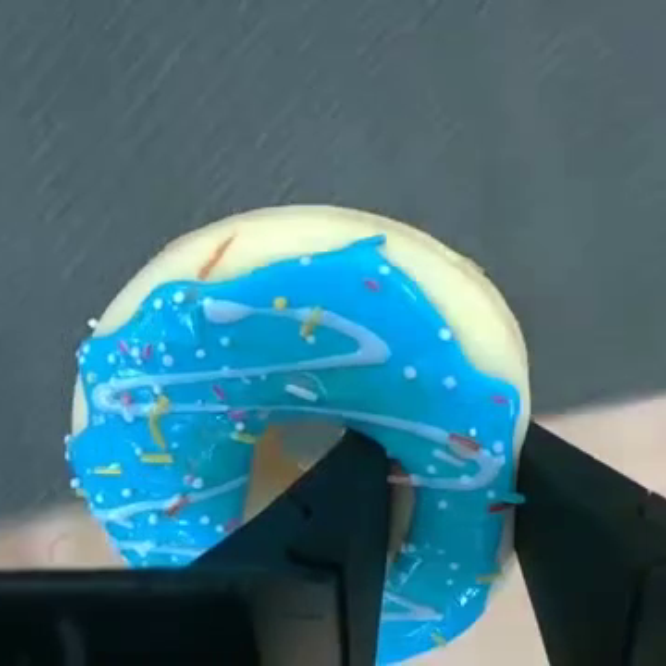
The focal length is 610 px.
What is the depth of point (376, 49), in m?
0.187
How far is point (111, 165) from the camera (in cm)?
18.7
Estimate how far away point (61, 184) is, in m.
0.187
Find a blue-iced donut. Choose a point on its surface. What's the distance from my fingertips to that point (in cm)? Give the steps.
Where the fingertips would meet: pixel (447, 443), depth ≈ 10.9 cm
Blue-iced donut: pixel (306, 313), depth ≈ 8.3 cm
Ahead = object depth - fingertip depth = 8.3 - 10.9 = -2.6 cm
Right of the fingertips ≈ -2.2 cm
Down from the fingertips ≈ -2.2 cm
Straight-line distance = √(ahead² + right² + down²) = √((-2.6)² + (-2.2)² + (-2.2)²) = 4.1 cm
